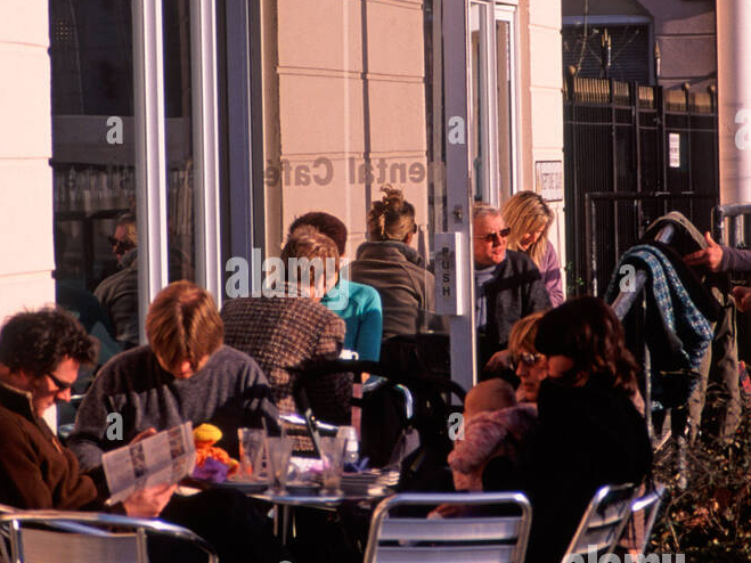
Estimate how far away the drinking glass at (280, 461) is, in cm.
1245.3
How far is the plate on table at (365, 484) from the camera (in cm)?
1276.6
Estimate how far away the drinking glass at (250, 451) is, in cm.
1274.2
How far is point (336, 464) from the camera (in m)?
12.523
